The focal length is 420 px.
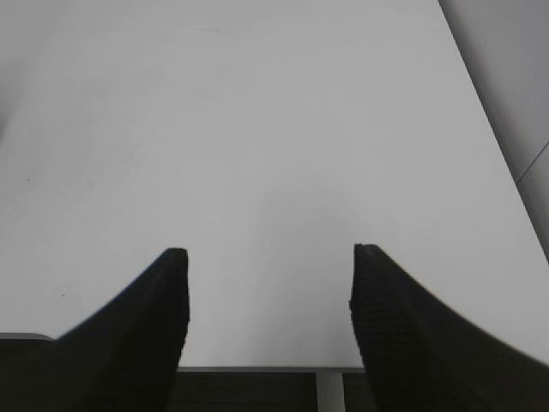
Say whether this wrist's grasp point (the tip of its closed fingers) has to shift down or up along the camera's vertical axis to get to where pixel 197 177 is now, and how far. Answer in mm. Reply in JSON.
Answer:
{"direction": "up", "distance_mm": 39}

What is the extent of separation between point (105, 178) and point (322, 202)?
0.221 metres

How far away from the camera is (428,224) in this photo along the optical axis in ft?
1.362

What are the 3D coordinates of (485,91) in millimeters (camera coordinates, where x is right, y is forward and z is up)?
(276, 562, 131)

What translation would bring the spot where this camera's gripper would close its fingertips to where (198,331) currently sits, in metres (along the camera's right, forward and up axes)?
(-0.062, 0.224, -0.090)

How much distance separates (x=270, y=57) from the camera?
0.557 meters

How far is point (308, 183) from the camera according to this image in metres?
0.438

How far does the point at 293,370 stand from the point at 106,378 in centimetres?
30.0

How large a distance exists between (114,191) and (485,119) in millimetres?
427

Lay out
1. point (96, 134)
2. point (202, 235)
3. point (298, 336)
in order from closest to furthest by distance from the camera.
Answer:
point (298, 336) < point (202, 235) < point (96, 134)

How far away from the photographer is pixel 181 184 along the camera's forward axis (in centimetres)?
42.9

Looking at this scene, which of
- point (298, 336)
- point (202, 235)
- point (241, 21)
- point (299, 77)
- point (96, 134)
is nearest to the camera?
point (298, 336)

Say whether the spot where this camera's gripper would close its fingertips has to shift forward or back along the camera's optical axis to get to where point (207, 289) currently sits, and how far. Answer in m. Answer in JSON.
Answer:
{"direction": "forward", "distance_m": 0.245}

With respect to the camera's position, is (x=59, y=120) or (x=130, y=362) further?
(x=59, y=120)

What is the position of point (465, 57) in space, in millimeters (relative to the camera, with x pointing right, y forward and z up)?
(273, 614, 192)

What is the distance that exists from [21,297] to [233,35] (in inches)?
16.05

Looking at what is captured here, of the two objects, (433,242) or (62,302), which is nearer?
(62,302)

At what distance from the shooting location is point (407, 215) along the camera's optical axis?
42.0 cm

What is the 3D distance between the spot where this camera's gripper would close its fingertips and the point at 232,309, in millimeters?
250

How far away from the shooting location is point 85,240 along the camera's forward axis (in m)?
0.387

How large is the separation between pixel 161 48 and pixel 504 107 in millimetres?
440

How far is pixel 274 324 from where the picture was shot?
13.81 inches

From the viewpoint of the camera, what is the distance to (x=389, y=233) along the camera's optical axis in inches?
16.01

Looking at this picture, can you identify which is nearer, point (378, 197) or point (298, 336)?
point (298, 336)

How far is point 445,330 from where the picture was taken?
77 mm

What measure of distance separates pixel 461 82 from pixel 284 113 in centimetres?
24.0

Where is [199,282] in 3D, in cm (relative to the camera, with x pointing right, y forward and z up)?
(-6.7, 36.9, -8.1)
